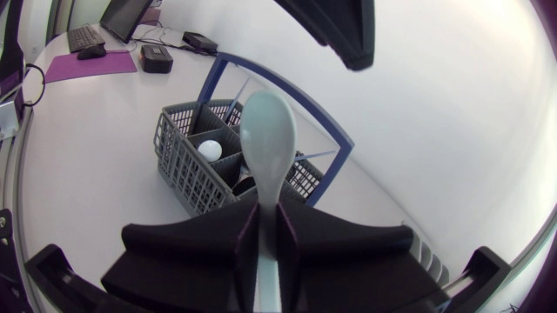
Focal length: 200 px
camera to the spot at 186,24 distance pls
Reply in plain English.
From the viewpoint of this photo, the spot at 186,24 is 122.0 centimetres away.
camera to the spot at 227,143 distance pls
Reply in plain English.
From the viewpoint of this photo, the spot at 227,143 is 28.1 centimetres away.
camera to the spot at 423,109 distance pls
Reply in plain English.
From the viewpoint of this photo, the spot at 423,109 is 50.9 centimetres away.
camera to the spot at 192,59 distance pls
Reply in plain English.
From the viewpoint of this photo, the spot at 192,59 is 77.4 centimetres away.
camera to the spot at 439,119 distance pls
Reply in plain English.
From the viewpoint of this photo, the spot at 439,119 is 47.8 centimetres away.
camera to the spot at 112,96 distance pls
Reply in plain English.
From the viewpoint of this photo, the spot at 112,96 is 36.3 centimetres away.
